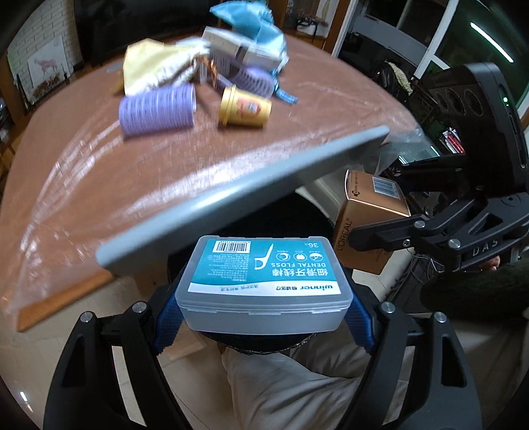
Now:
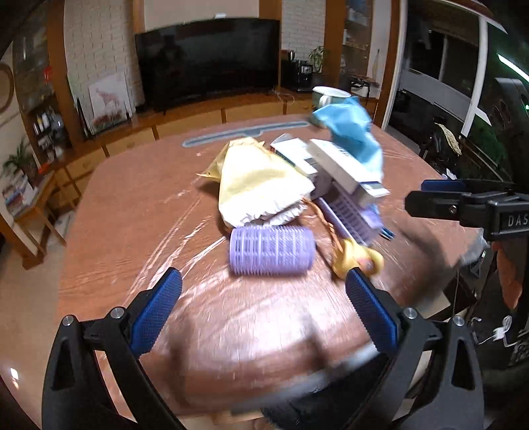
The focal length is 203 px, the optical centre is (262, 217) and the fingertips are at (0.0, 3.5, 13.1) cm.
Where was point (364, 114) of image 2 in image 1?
[261, 7]
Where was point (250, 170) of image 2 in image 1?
[147, 56]
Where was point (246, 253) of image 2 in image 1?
[131, 110]
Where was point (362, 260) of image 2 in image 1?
[242, 102]
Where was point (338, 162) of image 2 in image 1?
[224, 37]
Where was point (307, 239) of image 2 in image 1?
[186, 89]
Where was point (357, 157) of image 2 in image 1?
[253, 39]
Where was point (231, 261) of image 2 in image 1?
[122, 122]
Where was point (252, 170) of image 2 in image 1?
[149, 55]
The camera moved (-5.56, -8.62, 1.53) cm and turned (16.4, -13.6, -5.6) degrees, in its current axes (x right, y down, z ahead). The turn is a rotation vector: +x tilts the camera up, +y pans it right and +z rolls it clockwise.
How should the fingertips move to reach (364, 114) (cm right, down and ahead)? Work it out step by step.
Match in image 1: (261, 7)
Lens distortion: too large to triangulate
Estimated depth ≈ 20.5 cm
Right of the camera ≈ 12.5 cm
Down from the camera ≈ -12.7 cm
From the fingertips = (right, down, depth) − fingertips = (12.5, -12.7, 20.5) − (0.0, 3.5, 13.1) = (12.5, -16.2, 7.4) cm
If I closed now, would that point be between the fingertips? no
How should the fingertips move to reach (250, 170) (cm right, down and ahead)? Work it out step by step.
Match in image 1: (147, 56)
Lens distortion: too large to triangulate
Estimated depth ≈ 19.3 cm
Right of the camera = (x − centre x) × depth ÷ focal length = (250 − 262) × 19.3 ÷ 203 = -1.1 cm
Down from the camera = (y − centre y) × depth ÷ focal length = (170 − 217) × 19.3 ÷ 203 = -4.5 cm
From the fingertips = (right, down, depth) − fingertips = (-1.1, -4.5, 19.3) − (0.0, 3.5, 13.1) = (-1.1, -8.0, 6.2) cm
If I closed now, would that point be between the fingertips? no
